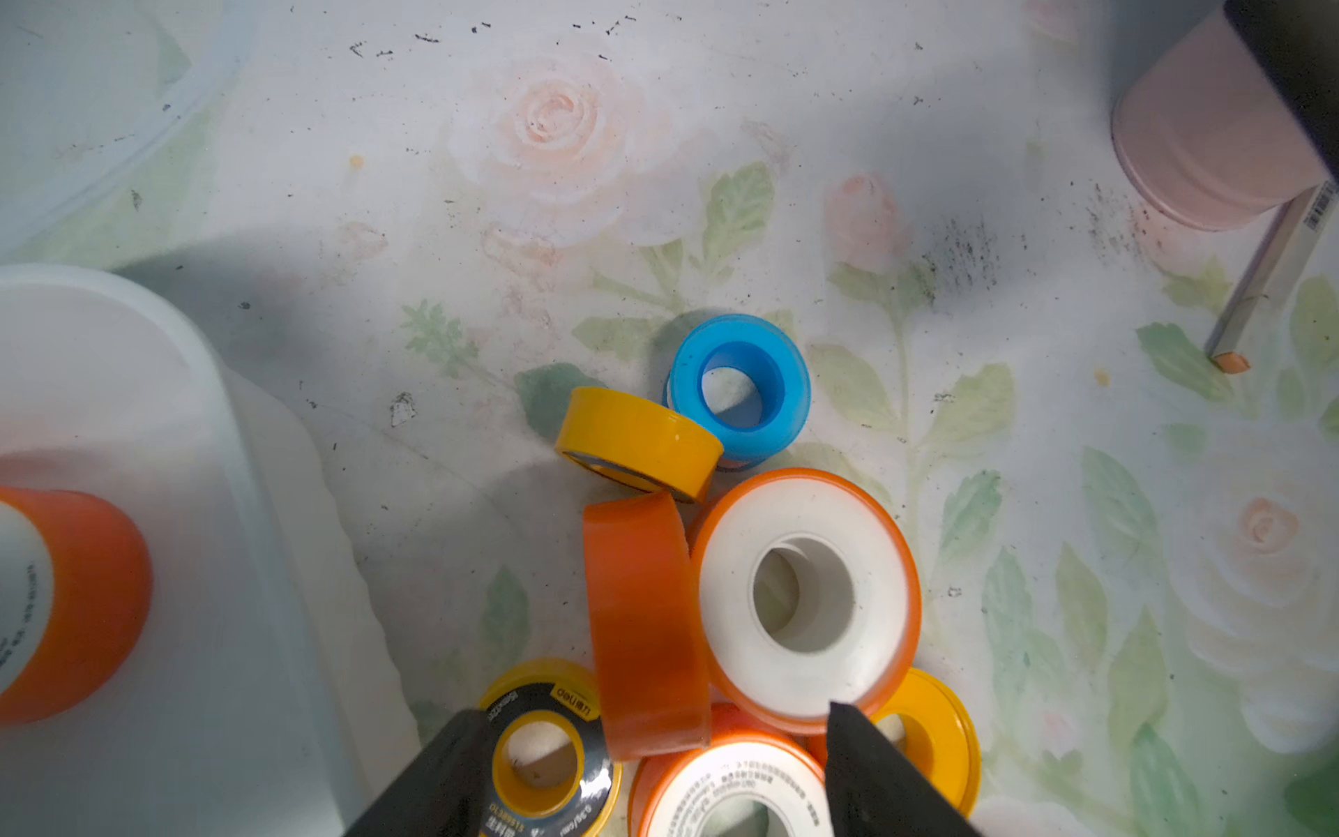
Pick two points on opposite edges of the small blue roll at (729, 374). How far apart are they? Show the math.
Real span ≈ 5.4 cm
Edges: (693, 330), (788, 445)
Span in pixels = √((788 − 693)² + (445 − 330)²) = 149 px
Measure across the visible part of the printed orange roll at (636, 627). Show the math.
Real span ≈ 2.9 cm
Edges: (591, 634), (698, 618)
Span in pixels = √((698 − 591)² + (634 − 618)²) = 108 px
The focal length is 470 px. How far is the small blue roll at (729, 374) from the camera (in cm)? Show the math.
Distance = focal length × real span / span in pixels = 470 × 5.4 / 149 = 17.0 cm
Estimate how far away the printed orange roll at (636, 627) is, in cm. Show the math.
Distance = focal length × real span / span in pixels = 470 × 2.9 / 108 = 12.6 cm
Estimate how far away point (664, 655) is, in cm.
12.5
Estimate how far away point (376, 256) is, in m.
0.19
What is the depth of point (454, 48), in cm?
21.4
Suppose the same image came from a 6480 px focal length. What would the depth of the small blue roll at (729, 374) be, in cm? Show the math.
Distance = focal length × real span / span in pixels = 6480 × 5.4 / 149 = 234.8 cm
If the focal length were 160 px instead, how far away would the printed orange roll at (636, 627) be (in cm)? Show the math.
Distance = focal length × real span / span in pixels = 160 × 2.9 / 108 = 4.3 cm
